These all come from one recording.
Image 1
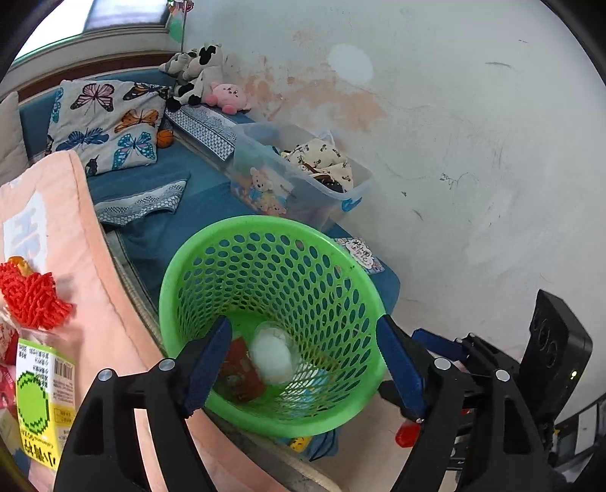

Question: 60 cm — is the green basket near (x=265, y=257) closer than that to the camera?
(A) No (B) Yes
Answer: B

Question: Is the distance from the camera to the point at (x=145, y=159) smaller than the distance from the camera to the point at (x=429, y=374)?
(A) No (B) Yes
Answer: A

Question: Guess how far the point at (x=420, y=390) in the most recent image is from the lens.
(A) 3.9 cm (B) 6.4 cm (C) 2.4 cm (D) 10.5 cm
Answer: B

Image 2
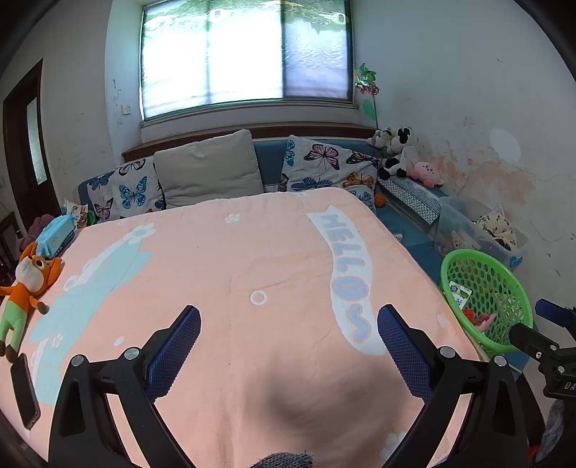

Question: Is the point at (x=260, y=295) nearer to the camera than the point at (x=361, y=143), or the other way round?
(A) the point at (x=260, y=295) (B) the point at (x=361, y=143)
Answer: A

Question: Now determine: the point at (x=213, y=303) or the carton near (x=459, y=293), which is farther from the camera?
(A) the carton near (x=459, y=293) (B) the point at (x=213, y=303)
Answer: A

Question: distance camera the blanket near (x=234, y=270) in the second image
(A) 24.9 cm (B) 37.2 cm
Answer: B

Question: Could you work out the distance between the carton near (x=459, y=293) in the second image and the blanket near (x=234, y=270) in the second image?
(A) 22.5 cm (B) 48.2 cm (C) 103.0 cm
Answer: B

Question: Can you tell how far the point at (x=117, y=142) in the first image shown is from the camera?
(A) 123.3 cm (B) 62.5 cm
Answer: B

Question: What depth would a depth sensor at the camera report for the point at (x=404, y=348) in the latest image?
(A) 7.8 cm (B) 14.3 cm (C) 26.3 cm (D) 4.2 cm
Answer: A

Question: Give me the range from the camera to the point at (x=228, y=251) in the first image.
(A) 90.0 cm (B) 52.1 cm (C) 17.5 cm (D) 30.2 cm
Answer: D

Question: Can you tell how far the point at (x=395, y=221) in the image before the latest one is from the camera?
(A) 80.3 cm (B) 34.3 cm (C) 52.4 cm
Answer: A

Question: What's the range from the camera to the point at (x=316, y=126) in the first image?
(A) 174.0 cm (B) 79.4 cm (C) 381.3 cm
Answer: B

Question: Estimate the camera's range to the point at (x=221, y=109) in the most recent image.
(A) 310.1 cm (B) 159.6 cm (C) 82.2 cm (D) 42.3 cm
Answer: B

